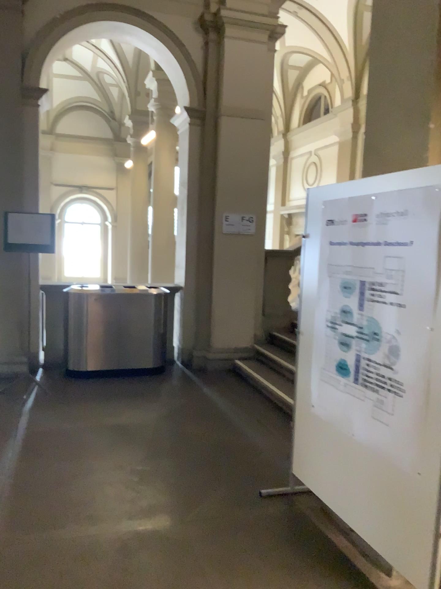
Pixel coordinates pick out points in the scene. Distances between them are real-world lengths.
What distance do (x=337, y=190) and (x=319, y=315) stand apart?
72 cm

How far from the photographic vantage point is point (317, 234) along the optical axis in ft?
9.36

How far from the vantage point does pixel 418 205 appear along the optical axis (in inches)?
82.7

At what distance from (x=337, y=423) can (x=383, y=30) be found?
2.12 meters

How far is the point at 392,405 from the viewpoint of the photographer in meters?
2.25

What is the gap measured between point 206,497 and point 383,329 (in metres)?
1.58

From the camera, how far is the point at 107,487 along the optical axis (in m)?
3.13

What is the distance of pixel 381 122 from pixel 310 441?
1.88 meters

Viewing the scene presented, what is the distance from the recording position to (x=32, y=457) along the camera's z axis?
3.51 metres

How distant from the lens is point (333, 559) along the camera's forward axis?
251 centimetres

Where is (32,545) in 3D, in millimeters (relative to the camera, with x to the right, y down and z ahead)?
(-972, 1295, 2531)

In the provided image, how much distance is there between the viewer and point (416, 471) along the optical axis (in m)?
2.11

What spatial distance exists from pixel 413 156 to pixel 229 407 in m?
3.05

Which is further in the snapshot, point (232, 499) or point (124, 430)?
point (124, 430)

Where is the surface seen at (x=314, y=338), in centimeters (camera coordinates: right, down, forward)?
(56, 27, 296)

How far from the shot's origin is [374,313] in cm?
238

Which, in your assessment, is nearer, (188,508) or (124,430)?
(188,508)

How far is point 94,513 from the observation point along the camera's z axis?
112 inches

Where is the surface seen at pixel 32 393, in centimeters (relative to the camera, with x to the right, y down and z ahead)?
(-184, 98, 480)

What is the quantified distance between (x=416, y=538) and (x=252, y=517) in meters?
1.02
